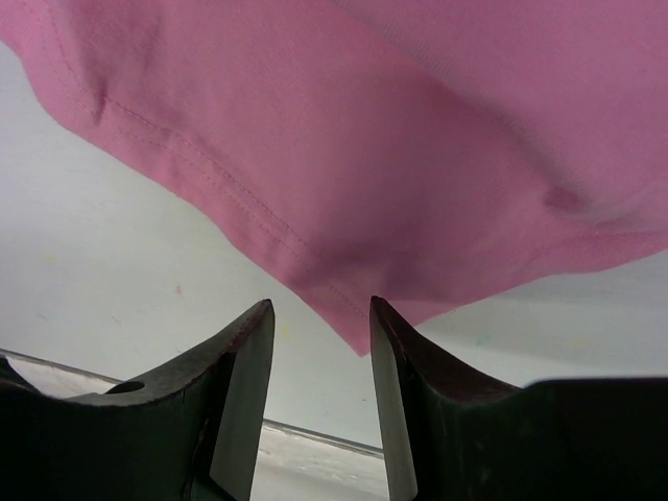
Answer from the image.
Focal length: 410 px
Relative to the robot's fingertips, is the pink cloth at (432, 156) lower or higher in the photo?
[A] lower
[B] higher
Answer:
B
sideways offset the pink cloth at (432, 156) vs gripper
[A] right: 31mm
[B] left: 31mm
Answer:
A
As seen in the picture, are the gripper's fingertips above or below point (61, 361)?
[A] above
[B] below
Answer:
A
